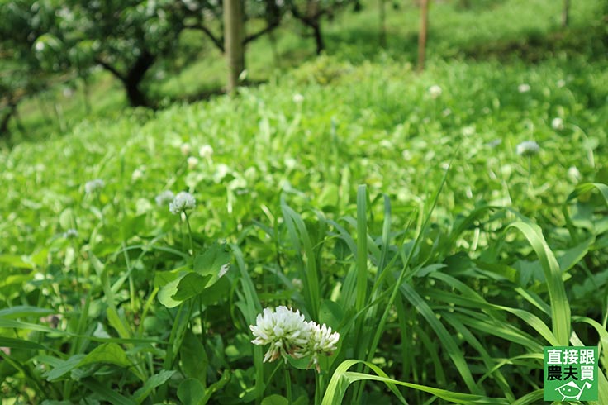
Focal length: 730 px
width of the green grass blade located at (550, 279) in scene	7 mm
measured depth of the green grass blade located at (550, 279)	381 mm
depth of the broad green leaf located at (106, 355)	398 mm
